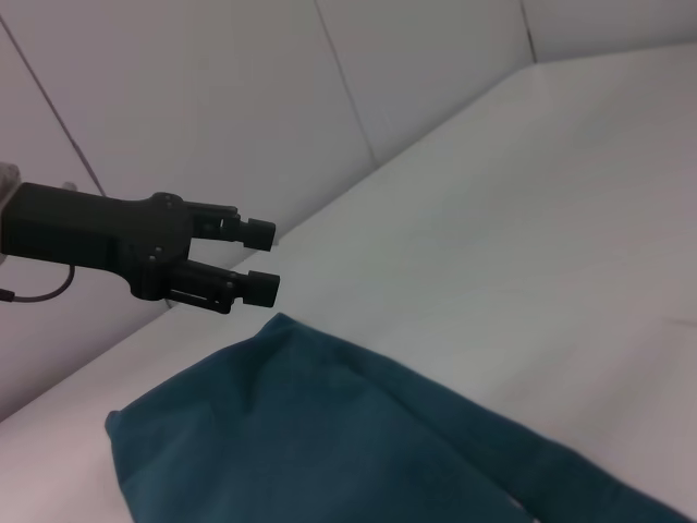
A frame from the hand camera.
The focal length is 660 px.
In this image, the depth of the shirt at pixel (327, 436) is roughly 49.1 cm.
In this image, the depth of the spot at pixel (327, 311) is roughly 67.6 cm.
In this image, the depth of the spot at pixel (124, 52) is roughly 77.0 cm.
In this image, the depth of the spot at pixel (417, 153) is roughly 101.0 cm.
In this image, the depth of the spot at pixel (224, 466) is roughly 50.2 cm.
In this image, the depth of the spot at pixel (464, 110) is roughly 111.4 cm.
